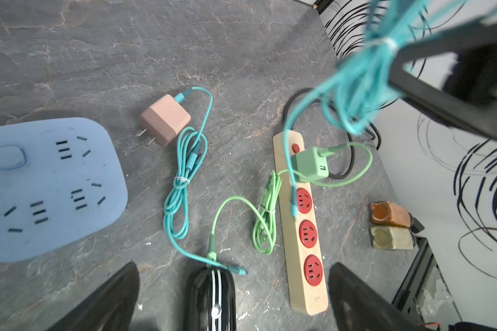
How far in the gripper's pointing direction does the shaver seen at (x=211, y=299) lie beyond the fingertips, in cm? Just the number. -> 5.3
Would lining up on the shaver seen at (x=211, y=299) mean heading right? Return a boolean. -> false
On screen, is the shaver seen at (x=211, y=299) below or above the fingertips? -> below
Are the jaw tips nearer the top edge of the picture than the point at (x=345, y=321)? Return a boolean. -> true
